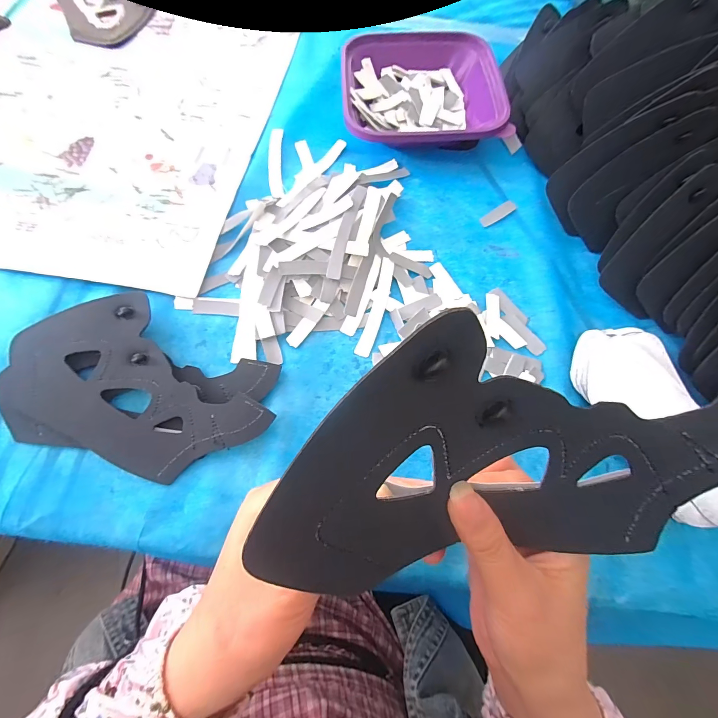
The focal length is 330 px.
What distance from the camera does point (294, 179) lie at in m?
0.371

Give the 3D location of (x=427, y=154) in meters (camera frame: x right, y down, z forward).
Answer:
(0.082, -0.246, 0.394)

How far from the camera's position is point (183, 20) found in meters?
0.466

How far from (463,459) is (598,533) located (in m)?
0.080

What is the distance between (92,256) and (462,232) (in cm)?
37.4

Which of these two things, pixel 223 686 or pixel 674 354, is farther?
pixel 674 354

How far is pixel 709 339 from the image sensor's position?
276 millimetres

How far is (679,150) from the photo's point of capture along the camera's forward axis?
0.299 meters

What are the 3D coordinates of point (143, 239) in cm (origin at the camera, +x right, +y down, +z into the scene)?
(-21.6, -11.9, 32.9)

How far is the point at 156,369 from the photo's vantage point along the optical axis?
0.896 ft

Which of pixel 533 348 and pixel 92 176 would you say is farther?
pixel 92 176

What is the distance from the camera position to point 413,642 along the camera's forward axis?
0.323 m

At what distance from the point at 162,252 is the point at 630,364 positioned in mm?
437

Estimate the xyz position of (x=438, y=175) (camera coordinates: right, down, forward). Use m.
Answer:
(0.093, -0.214, 0.383)

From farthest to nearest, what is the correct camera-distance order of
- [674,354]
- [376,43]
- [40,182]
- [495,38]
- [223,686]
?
[495,38], [376,43], [40,182], [674,354], [223,686]

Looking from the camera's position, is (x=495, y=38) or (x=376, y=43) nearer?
(x=376, y=43)

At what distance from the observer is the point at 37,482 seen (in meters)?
0.251

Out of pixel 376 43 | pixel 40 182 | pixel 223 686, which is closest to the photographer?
pixel 223 686

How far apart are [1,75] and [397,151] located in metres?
0.508

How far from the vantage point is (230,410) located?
26.3cm

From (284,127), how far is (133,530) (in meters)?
0.435

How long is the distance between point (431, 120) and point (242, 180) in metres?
0.234

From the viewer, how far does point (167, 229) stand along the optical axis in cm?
33.7
